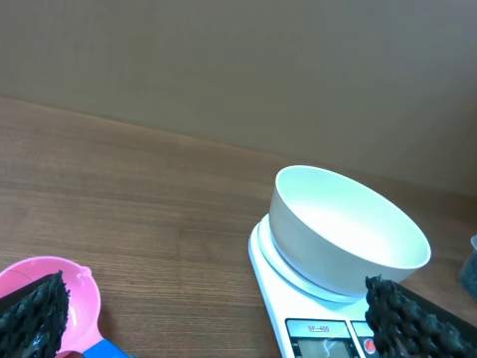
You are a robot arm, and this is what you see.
The scoop at x=82, y=341 is positioned to the gripper's left.
In the tool frame, the scale at x=317, y=317 is offset from the fingertips by 0.09 m right, 0.18 m down and 0.14 m forward.
The gripper, to aim squarely at the scoop at x=82, y=341, must move in the image down.
In this image, the white bowl at x=341, y=232 sits on the gripper's right.
